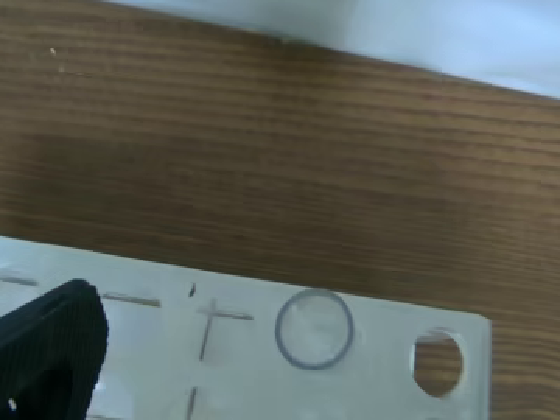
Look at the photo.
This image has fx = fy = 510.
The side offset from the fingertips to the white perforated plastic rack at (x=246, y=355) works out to 1.6 in to the left.
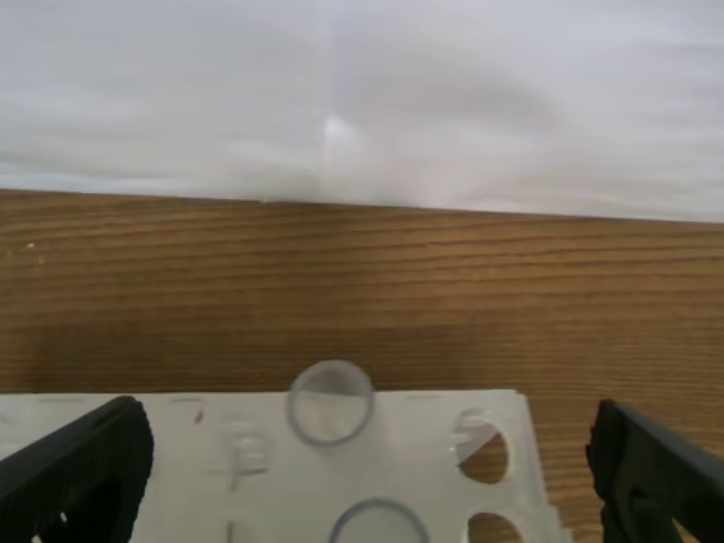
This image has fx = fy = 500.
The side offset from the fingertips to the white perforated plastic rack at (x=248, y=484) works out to 1.2 in to the left.
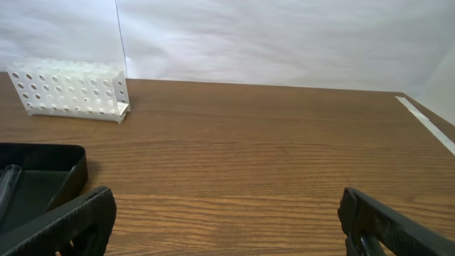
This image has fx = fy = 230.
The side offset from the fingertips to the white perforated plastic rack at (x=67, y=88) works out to 11.7 in to the left.
